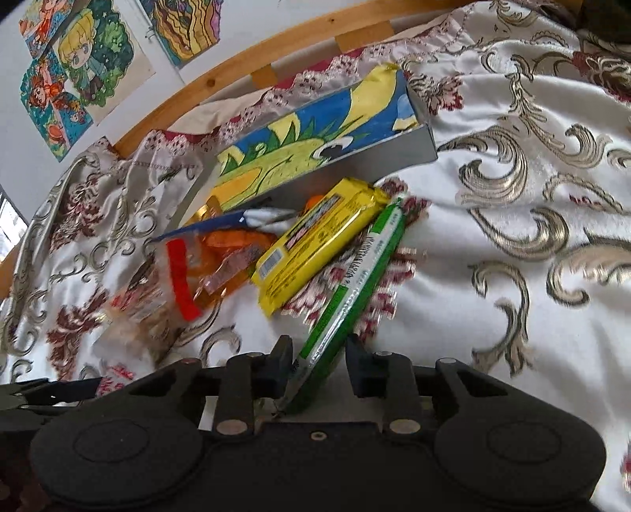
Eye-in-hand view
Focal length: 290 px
Prompt: Looking from the camera, how much further away is point [300, 307] than point [566, 282] (mm)? Digits only.
Response: 73

Prompt: What's the z-distance of point [473, 443] from the camera (mm)? Digits only.
Response: 46

Prompt: Between point [411, 356] and point [272, 280], which is nearer the lens?
Response: point [411, 356]

Prompt: How far back from the lens is point [314, 345] (mm)? Digits only.
Response: 139

Prompt: Range to point [482, 237] (mm)? Digits only.
Response: 148

Prompt: Compute the norm of the vector from point [473, 443] to point [314, 345]. Use mm. Digits only.
Response: 98

